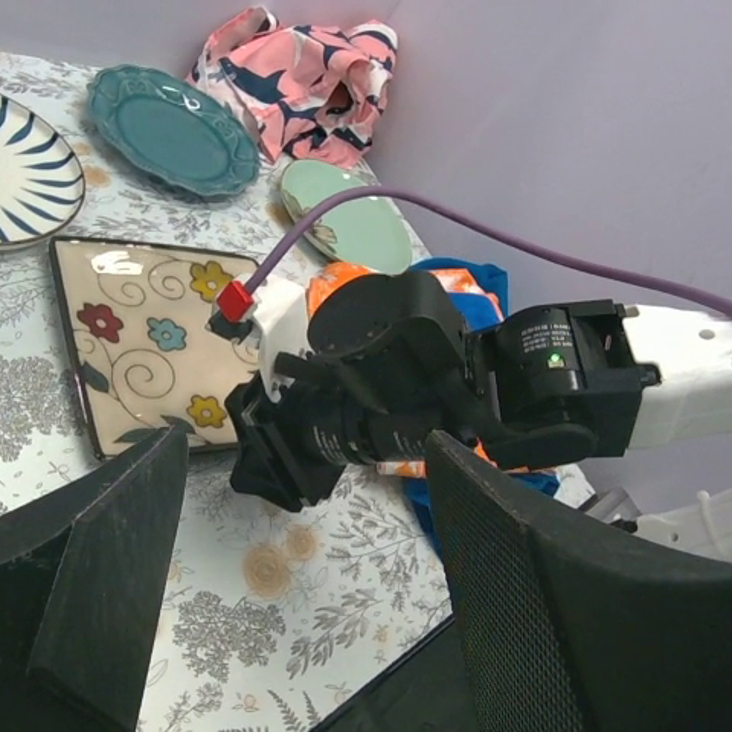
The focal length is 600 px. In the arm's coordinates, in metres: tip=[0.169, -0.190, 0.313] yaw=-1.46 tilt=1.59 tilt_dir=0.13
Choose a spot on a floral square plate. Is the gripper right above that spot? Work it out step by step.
Floral square plate: at (151, 365)
Spot straight below the gripper: (25, 689)
Gap right in the image: about 0.025 m
Gap up in the image: about 0.250 m
Image right, in the arm's axes = (cos(yaw), sin(yaw)) = (cos(-1.46), sin(-1.46)) = (0.111, -0.994)
Image up, in the arm's axes = (-sin(yaw), cos(yaw)) = (0.994, 0.111)
Move = gap right * image right + gap up * image up = 0.025 * (0.111, -0.994) + 0.250 * (0.994, 0.111) = (0.251, 0.003) m
Goal = tip + move = (0.169, -0.190) + (0.251, 0.003) = (0.420, -0.187) m
Length of the move = sqrt(0.251^2 + 0.003^2) = 0.251 m
Lined up (within 0.02 m)? 0.251 >= 0.02, so no
